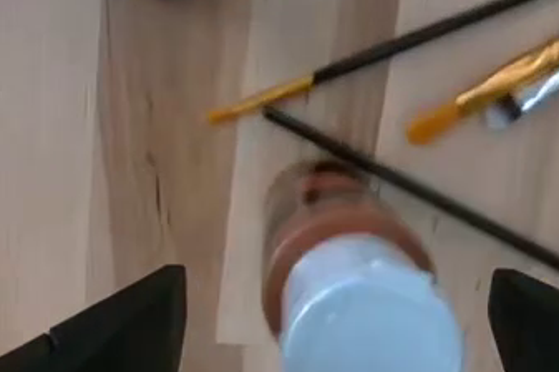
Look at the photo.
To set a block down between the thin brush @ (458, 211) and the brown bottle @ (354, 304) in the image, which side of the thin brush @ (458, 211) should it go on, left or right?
left

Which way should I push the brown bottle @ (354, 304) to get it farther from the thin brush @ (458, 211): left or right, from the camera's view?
left

